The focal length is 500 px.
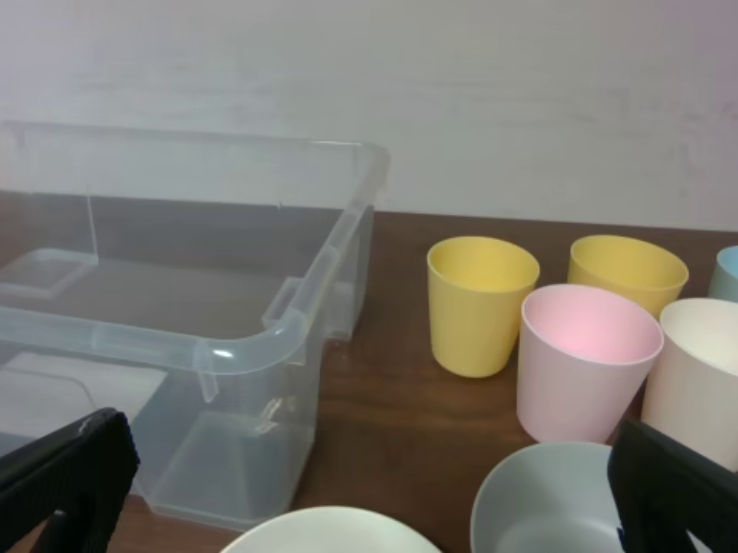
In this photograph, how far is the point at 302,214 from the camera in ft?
1.37

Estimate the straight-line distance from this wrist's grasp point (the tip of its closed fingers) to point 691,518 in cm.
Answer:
5.3

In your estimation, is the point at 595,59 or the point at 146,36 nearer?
the point at 595,59

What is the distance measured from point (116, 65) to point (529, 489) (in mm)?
582

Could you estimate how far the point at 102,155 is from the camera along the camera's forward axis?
430 mm

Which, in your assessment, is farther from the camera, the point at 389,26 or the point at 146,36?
the point at 146,36

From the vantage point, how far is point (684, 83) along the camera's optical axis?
494mm

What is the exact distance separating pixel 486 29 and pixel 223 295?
0.36 metres

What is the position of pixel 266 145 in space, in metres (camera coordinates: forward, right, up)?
(0.400, -0.082, 0.106)

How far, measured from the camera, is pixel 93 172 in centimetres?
43.9

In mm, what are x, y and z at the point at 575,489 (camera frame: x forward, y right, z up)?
(255, 106, -109)

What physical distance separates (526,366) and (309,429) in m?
0.13

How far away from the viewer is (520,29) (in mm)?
485

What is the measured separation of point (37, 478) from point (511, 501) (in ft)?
0.74

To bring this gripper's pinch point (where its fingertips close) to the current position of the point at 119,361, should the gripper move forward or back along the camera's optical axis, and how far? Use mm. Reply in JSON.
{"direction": "forward", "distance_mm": 92}

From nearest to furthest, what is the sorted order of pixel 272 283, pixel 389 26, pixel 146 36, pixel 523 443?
1. pixel 523 443
2. pixel 272 283
3. pixel 389 26
4. pixel 146 36

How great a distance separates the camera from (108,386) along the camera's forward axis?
0.21 meters

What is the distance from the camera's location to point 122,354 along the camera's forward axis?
0.18m

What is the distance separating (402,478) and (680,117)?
468mm

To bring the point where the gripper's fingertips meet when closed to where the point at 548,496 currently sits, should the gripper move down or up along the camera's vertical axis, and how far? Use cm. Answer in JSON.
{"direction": "down", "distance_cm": 7.9}

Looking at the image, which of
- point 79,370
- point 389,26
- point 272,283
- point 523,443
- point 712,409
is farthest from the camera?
point 389,26

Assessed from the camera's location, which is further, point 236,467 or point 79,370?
point 236,467

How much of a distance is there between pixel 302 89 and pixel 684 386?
1.456ft

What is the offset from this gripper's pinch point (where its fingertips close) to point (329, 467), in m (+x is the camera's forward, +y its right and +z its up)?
(0.199, -0.022, -0.079)

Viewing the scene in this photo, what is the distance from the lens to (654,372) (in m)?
0.29

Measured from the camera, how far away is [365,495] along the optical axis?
0.28 meters

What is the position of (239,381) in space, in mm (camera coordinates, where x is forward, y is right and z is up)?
(184, -48, -39)
